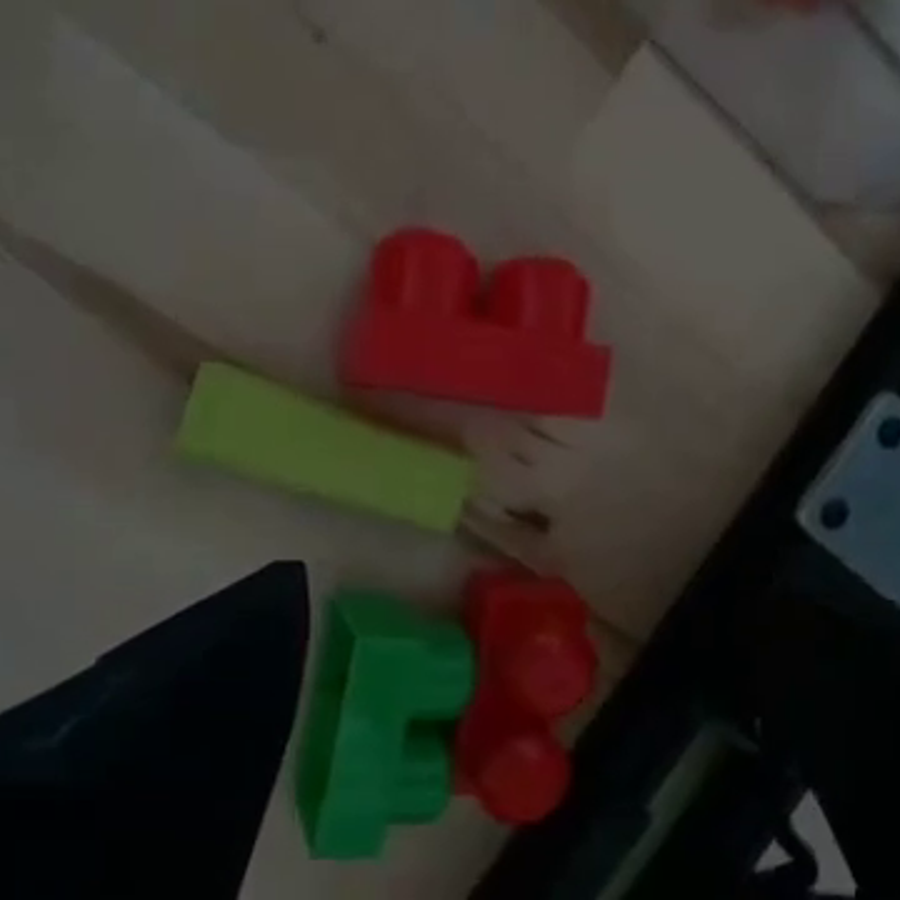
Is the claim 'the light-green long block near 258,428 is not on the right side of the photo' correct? yes
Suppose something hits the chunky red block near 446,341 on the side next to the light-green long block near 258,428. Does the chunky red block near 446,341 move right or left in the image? right
